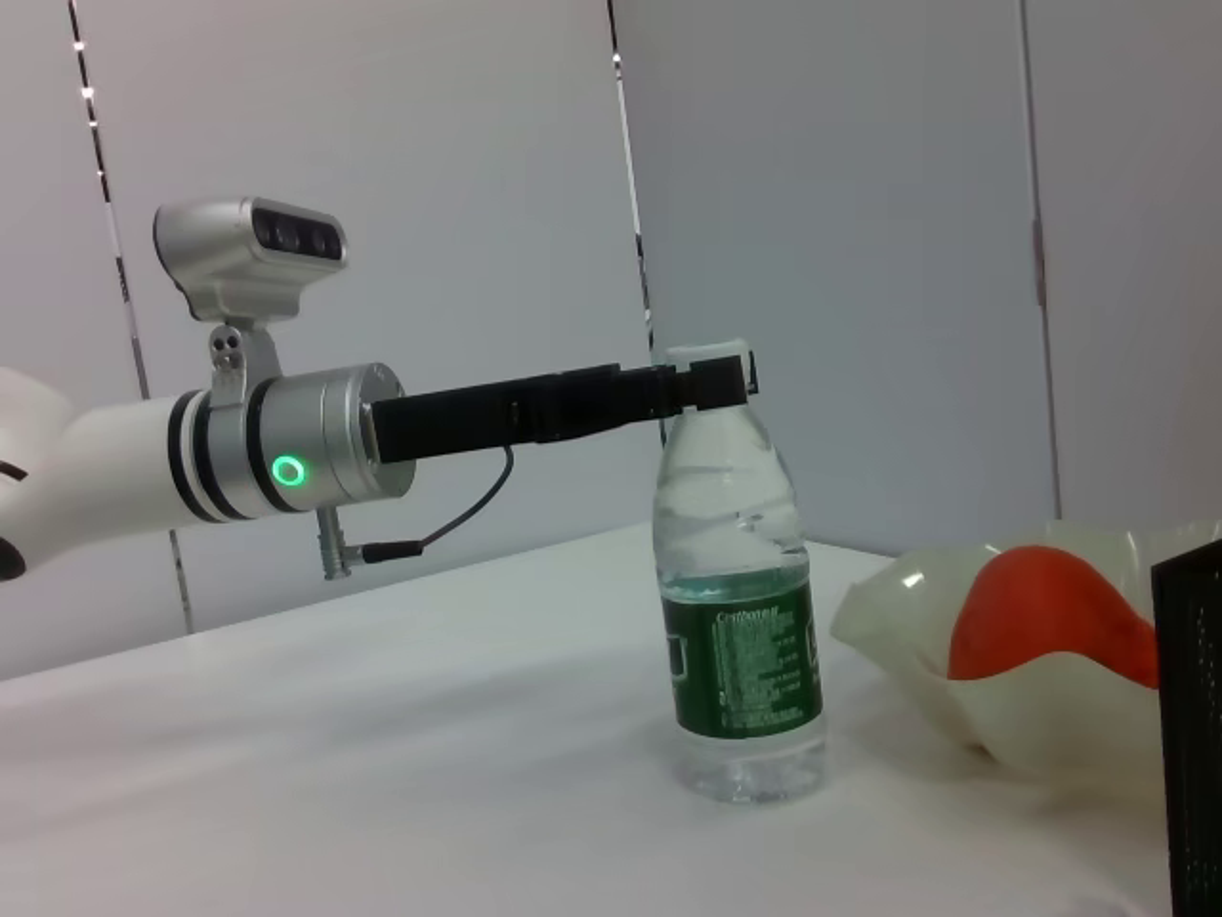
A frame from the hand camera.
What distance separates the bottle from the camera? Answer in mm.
roughly 430 mm
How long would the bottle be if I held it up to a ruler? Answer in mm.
roughly 151 mm
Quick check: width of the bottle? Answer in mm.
roughly 55 mm
